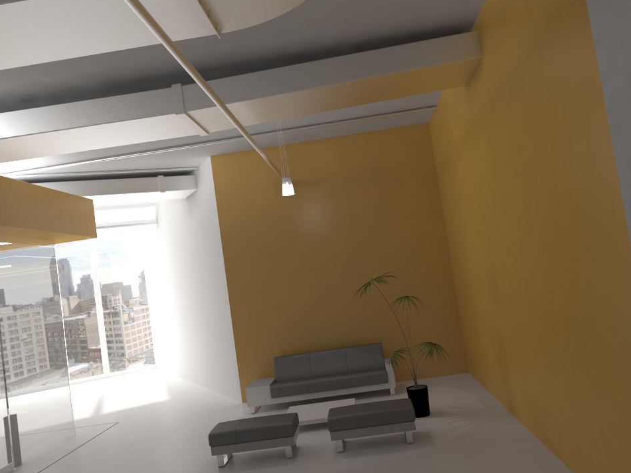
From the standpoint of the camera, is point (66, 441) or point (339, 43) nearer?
point (339, 43)

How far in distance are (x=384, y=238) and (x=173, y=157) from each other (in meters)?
4.06

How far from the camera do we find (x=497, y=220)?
6.59 meters

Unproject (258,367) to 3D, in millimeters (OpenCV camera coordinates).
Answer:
(-1015, 2334, 10581)

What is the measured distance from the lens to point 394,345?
10.4 m

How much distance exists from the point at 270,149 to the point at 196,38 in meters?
5.05

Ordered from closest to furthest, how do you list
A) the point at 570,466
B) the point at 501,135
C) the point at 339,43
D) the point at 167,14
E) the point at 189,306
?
the point at 167,14, the point at 570,466, the point at 501,135, the point at 339,43, the point at 189,306

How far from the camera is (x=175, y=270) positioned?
1437 centimetres

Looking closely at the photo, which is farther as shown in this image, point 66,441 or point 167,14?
point 66,441

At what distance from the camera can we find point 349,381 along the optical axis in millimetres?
9362

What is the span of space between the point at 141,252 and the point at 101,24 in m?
14.3

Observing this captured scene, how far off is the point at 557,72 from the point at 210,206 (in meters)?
7.89

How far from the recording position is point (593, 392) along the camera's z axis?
4.43 m

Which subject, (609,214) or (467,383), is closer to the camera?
(609,214)

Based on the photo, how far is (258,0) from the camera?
4.33m

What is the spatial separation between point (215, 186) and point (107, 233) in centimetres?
816

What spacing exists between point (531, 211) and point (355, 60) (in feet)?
8.09

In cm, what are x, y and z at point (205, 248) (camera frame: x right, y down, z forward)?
(-218, 24, 1175)

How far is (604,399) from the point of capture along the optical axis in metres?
4.24

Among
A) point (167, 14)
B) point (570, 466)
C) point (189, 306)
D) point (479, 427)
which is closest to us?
point (167, 14)

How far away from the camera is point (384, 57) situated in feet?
20.6

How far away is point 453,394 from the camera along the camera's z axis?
8.84m

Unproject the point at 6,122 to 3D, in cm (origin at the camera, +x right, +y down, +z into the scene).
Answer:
(-342, -126, 657)
